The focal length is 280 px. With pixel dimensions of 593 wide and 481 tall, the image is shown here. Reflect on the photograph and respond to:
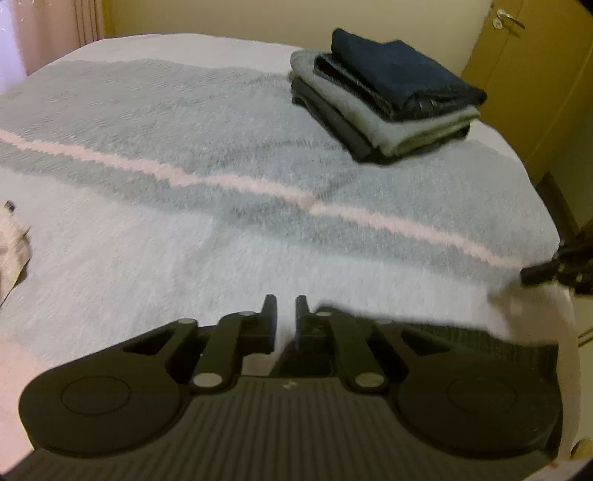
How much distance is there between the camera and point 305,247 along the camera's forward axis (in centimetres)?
26.4

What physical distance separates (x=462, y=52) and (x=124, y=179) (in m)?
1.60

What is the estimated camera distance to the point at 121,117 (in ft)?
1.13

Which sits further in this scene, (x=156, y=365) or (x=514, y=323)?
(x=514, y=323)

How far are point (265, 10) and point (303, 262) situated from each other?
59.12 inches

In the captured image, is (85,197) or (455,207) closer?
(85,197)

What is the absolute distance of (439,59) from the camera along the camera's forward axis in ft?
3.58

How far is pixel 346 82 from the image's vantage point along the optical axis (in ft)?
1.24

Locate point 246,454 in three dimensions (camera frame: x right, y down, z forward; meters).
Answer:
(-0.009, 0.040, 0.040)

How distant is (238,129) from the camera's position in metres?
0.35

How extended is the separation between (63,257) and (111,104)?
31.2 cm

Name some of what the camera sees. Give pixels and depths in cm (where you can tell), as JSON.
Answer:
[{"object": "yellow cupboard door", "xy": [526, 74]}, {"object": "pants", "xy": [463, 337]}, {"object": "bed", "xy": [185, 241], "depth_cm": 24.8}]

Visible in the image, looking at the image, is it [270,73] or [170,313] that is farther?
[270,73]

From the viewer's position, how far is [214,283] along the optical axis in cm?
23.0

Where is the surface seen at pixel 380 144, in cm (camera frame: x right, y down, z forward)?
(11.4, -13.0, 34.4)

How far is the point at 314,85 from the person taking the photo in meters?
0.41

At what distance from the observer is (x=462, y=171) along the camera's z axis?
39.4cm

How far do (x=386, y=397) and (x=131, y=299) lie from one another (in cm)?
22.4
